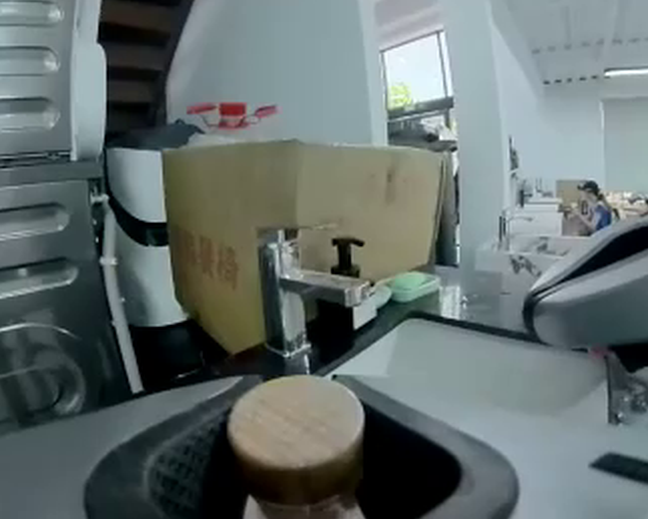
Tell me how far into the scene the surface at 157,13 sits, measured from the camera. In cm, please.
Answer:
124
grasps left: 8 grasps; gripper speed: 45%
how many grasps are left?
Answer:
8 grasps
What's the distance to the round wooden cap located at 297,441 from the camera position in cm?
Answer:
7
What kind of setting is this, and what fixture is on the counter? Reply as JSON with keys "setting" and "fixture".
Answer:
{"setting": "indoor room with a sink counter", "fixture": "faucet"}
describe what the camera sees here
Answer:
A gripper holds something with a round wooden top near a sink counter with a chrome faucet and a big cardboard box, with a person in a cap in the background of a white room.
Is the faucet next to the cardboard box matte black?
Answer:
No, it's shiny silver chrome.
